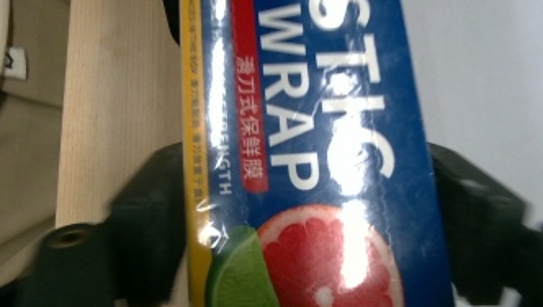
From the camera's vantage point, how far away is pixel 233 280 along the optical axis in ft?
0.225

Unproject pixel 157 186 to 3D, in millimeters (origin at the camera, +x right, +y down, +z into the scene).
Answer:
(-24, 7, 76)

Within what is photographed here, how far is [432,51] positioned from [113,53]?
17.5 cm

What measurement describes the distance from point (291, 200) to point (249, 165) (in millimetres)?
13

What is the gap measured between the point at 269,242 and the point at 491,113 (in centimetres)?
16.3

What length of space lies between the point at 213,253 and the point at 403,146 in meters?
0.045

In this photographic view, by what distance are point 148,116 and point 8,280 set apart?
0.342ft

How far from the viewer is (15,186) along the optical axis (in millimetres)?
189

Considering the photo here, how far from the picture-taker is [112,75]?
198mm

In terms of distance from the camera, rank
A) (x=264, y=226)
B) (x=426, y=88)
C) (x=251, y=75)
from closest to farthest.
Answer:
(x=264, y=226), (x=251, y=75), (x=426, y=88)

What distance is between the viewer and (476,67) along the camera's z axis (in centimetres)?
18.6

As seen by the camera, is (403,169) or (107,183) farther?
(107,183)

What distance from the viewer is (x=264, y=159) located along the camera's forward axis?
0.088 metres

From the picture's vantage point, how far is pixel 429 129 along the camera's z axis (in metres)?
0.177

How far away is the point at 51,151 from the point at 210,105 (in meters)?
0.150

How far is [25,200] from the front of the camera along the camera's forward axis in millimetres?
188

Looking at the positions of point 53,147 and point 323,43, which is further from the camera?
point 53,147

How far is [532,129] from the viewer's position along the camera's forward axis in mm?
178

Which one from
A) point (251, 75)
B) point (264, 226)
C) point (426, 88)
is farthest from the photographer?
point (426, 88)

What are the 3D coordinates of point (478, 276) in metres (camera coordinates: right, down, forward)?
(0.044, 0.026, 0.074)

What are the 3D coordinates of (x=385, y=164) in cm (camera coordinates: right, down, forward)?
(2.4, 0.2, 7.4)

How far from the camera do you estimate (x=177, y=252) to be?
7.9 centimetres

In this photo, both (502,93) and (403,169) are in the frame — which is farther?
(502,93)
